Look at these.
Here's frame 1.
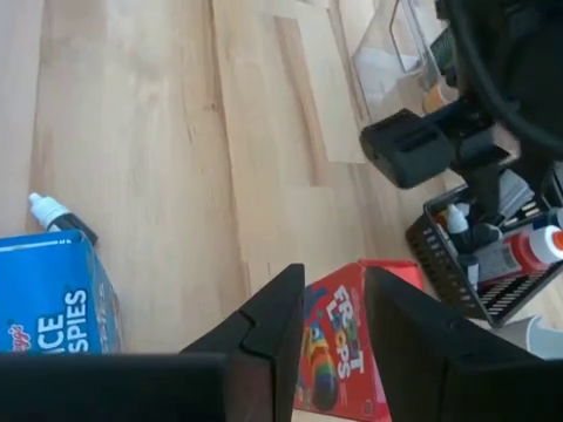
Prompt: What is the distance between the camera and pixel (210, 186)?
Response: The camera is separated from pixel (210, 186) by 306 millimeters.

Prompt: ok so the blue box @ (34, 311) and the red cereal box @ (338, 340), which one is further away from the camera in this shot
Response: Of the blue box @ (34, 311) and the red cereal box @ (338, 340), the one with the larger depth is the red cereal box.

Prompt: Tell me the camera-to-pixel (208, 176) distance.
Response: From the lens, pixel (208, 176) is about 310 millimeters away.

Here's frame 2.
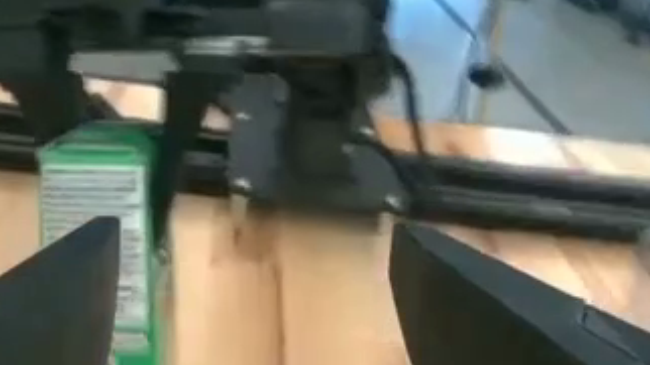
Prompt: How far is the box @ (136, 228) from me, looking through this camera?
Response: In this image, the depth of the box @ (136, 228) is roughly 229 millimeters.

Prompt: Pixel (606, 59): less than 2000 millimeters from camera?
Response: no

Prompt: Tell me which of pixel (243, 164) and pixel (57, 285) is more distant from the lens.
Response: Measured from the camera, the farther of pixel (243, 164) and pixel (57, 285) is pixel (243, 164).

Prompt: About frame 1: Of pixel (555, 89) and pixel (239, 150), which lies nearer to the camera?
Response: Of pixel (555, 89) and pixel (239, 150), nearest the camera position is pixel (555, 89).

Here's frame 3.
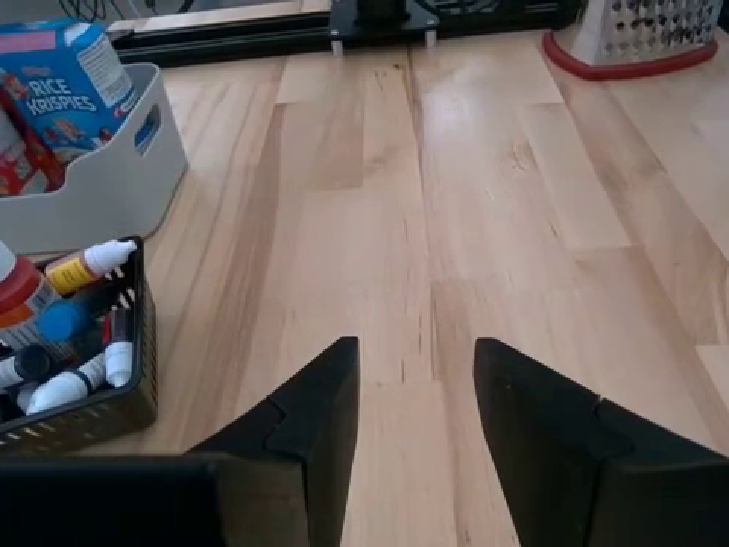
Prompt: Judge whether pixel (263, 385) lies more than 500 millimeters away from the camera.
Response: no

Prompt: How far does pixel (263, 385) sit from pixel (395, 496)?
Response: Pixel (263, 385) lies at a distance from pixel (395, 496) of about 96 millimeters.

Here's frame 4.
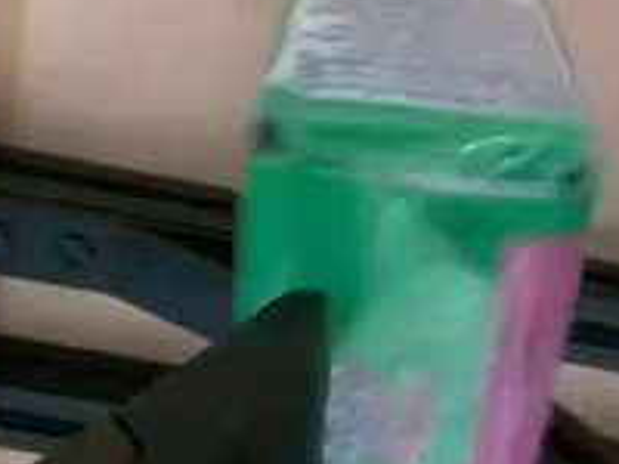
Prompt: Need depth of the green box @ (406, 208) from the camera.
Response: The camera sees the green box @ (406, 208) at a depth of 109 millimeters.

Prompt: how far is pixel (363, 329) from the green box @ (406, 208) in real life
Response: The straight-line distance between the green box @ (406, 208) and pixel (363, 329) is 16 millimeters.

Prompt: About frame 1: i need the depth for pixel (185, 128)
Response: Relative to the camera, pixel (185, 128) sits at a depth of 319 millimeters.

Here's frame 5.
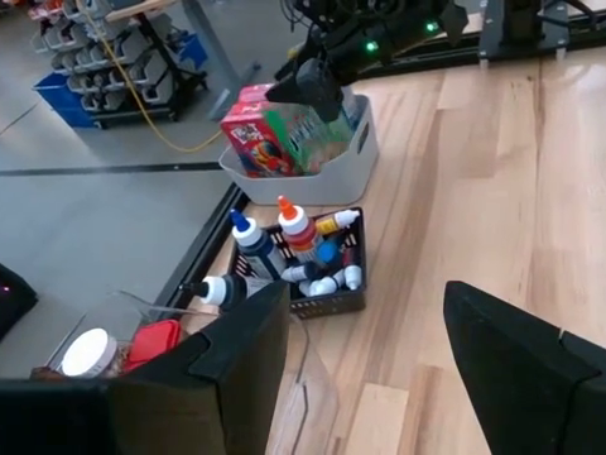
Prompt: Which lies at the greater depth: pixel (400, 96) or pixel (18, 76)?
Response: Of pixel (400, 96) and pixel (18, 76), the more distant from the viewpoint is pixel (18, 76).

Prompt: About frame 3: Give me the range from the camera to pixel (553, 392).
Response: Seen from the camera, pixel (553, 392) lies at a depth of 76 millimeters.

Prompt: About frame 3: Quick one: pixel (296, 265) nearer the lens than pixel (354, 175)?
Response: yes

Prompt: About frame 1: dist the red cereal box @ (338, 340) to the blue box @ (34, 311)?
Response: A string stretched from the red cereal box @ (338, 340) to the blue box @ (34, 311) would measure 133 millimeters.

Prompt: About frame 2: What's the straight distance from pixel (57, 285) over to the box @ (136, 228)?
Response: The vector from pixel (57, 285) to the box @ (136, 228) has a length of 158 millimeters.

